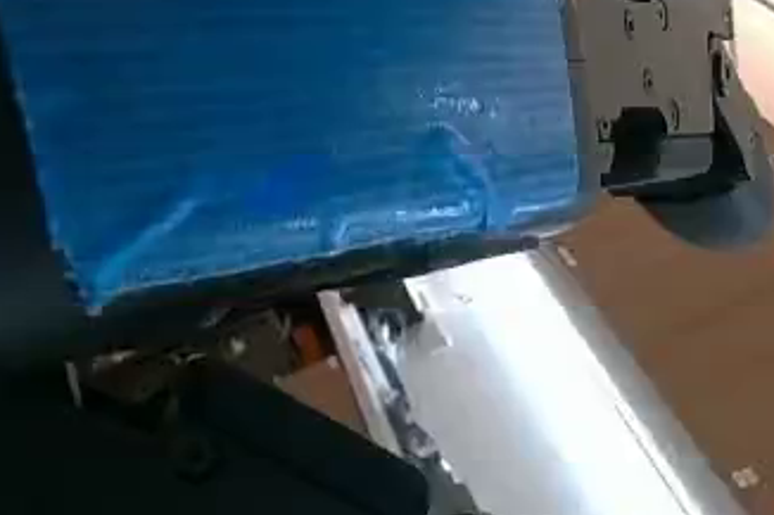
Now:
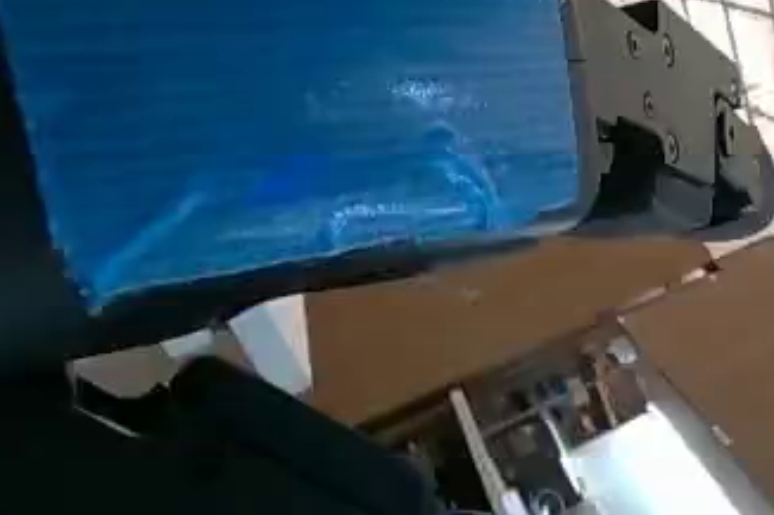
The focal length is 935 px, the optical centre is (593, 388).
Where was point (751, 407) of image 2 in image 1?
[599, 231]
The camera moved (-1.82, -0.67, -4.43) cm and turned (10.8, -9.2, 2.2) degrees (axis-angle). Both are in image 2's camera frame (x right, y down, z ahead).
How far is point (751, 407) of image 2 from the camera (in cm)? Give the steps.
In image 1: (599, 231)
Lens distortion: small
Corrected for the turn = (599, 231) rotated by (-10.8, 9.2, -2.2) degrees = (747, 405)
Disparity in x = 747 - 751 = -4 px, too small to triangulate
Depth ≈ 296.2 cm
